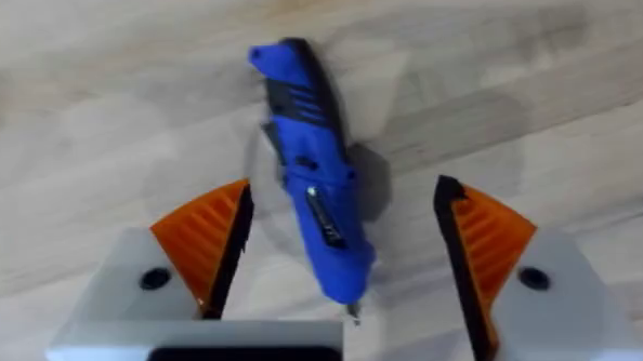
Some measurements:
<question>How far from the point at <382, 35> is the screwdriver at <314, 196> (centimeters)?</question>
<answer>Straight line: 13.5 cm.</answer>
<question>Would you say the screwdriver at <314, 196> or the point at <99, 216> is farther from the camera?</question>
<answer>The point at <99, 216> is farther.</answer>
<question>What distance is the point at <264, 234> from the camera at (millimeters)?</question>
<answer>About 334 mm.</answer>
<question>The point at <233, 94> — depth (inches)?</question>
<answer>Around 12.4 in.</answer>
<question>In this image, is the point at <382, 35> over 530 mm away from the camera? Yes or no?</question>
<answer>no</answer>
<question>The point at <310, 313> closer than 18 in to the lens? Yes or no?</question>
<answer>yes</answer>
